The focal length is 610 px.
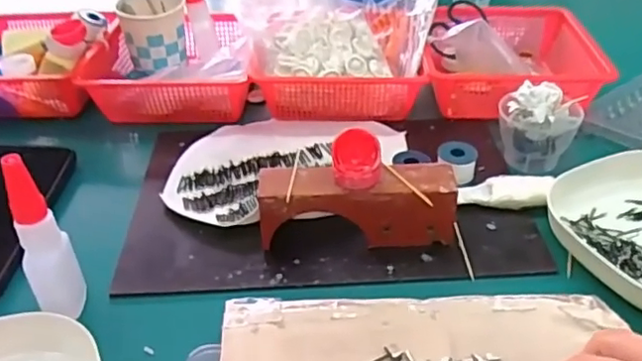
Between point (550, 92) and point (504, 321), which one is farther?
point (550, 92)

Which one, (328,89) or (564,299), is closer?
(564,299)

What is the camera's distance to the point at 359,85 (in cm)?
53.4

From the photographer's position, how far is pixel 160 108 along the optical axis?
0.56 metres

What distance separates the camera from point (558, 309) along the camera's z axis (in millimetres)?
353

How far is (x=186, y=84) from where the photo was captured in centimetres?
53.4

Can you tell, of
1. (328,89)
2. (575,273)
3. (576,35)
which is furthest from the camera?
(576,35)

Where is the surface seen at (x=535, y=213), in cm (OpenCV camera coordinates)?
(15.8, 2.4, 44.8)

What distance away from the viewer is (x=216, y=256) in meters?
0.42

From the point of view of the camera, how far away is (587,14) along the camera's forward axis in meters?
1.14

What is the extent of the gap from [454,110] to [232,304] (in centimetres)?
29.5

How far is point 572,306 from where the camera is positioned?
13.94 inches

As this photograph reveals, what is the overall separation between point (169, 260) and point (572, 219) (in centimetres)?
29.0

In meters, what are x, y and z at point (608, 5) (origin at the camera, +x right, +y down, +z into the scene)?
(0.538, -0.327, 1.136)

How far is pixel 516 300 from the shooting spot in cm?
35.9

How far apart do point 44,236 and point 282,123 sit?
0.825ft

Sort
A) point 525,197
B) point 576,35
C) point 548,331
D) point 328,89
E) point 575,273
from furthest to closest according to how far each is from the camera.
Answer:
point 576,35, point 328,89, point 525,197, point 575,273, point 548,331

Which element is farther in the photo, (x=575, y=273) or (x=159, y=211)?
(x=159, y=211)

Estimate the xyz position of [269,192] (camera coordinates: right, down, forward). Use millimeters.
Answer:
(-34, 8, 401)

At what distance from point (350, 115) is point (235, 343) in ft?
0.90

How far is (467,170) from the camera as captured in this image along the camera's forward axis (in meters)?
0.48

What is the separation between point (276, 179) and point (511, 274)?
0.17 meters

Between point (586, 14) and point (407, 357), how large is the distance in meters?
1.02
